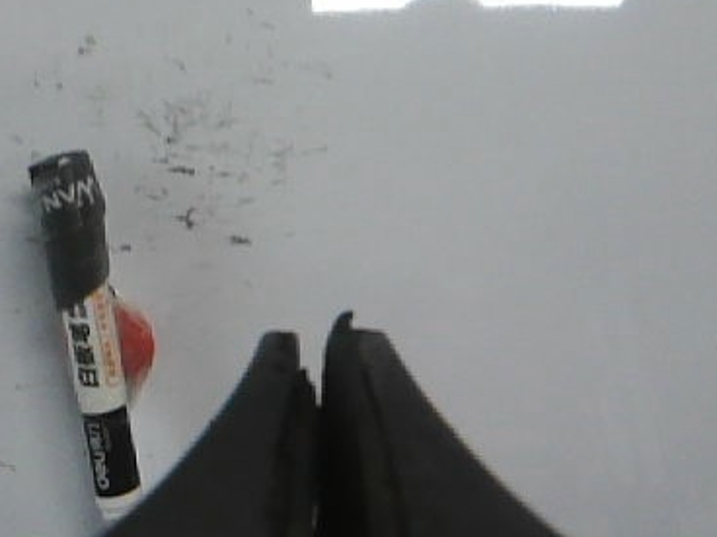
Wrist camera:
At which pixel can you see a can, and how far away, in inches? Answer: I can't find the can in this picture.
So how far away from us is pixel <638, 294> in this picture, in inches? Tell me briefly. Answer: Somewhere near 13.6 in.
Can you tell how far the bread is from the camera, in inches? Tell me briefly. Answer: I'd need a view that shows the bread, and this one doesn't.
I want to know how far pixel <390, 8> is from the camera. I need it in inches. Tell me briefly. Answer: It's about 12.3 in away.
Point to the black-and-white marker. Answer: <88, 335>
